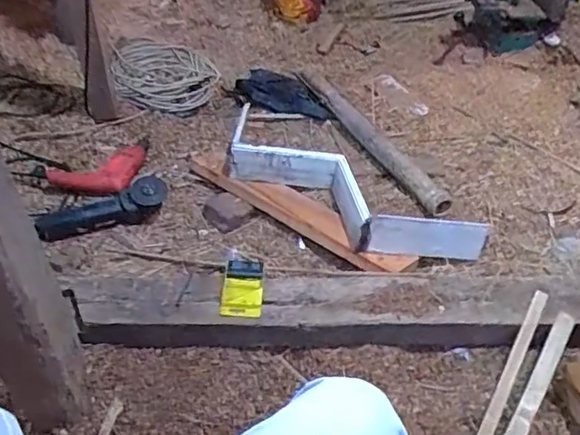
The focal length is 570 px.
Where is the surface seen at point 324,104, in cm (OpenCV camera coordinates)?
(9.7, -32.1, 160.7)

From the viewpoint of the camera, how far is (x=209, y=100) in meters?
1.63

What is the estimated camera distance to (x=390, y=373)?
1.02 m

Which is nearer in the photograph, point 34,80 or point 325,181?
point 325,181

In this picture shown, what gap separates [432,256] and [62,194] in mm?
854

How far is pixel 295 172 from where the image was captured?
1.34 meters

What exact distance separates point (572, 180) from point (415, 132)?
40.2 centimetres

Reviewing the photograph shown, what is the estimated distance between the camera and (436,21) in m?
1.95

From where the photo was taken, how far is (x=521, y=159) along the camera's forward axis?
4.710 ft

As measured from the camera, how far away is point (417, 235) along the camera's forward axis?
1141 millimetres

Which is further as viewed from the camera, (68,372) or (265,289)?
(265,289)

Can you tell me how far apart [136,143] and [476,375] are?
0.96m

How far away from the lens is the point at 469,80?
166.5cm

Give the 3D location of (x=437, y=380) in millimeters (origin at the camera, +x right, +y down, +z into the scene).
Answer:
(265, 294, 1018)

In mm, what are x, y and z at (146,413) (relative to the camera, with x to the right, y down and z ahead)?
(-239, 325, 940)

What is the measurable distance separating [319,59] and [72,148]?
838 mm

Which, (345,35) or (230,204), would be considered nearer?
(230,204)

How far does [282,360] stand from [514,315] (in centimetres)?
42.9

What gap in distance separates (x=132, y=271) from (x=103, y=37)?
0.96 metres

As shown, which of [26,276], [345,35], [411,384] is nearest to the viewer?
[26,276]

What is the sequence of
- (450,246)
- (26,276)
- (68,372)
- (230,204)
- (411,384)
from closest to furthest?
1. (26,276)
2. (68,372)
3. (411,384)
4. (450,246)
5. (230,204)

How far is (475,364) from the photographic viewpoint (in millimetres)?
1043

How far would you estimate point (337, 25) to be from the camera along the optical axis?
2.06m
